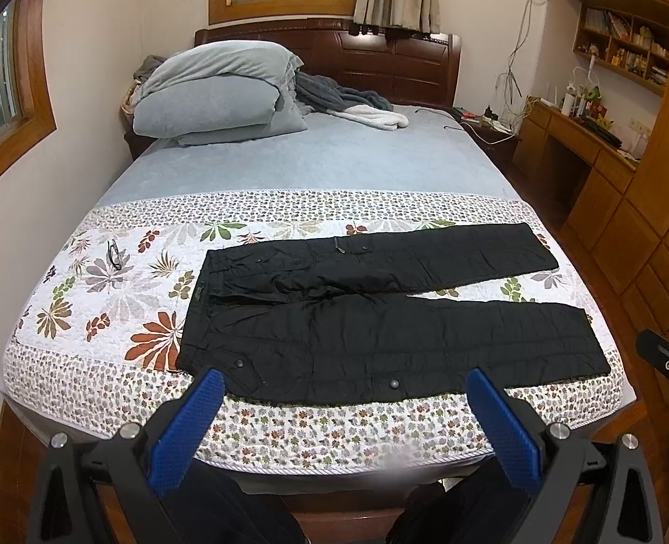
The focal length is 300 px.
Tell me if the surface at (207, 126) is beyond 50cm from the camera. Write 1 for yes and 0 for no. 1
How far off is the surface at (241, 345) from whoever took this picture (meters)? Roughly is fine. about 0.52m
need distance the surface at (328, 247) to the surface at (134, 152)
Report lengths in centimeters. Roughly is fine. about 191cm
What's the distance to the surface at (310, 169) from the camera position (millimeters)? about 1032mm
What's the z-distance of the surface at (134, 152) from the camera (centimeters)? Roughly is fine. about 167cm
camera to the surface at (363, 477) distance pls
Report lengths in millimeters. about 400mm
